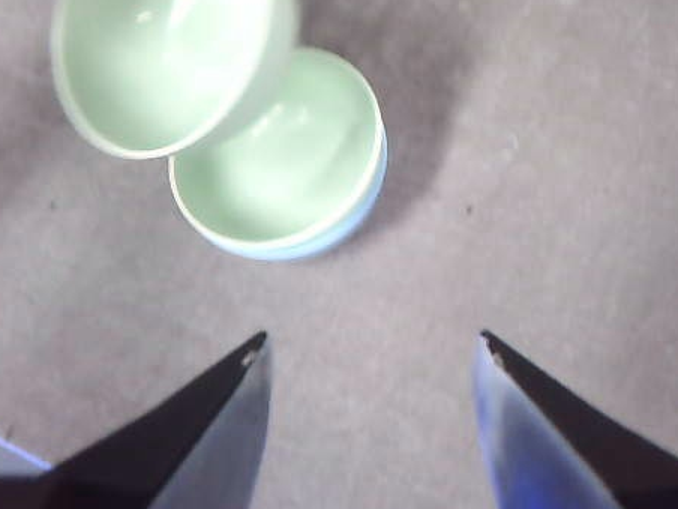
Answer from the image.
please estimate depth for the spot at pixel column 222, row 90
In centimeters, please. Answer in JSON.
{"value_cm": 37}
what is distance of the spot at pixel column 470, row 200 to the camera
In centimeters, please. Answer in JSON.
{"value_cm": 44}
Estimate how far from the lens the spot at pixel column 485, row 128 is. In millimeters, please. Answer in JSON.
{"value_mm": 458}
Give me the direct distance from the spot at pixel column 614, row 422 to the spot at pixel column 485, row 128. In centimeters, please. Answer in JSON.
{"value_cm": 38}
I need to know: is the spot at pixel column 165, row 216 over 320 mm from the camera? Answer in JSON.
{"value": true}
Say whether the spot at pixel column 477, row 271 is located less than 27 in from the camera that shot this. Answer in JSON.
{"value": true}
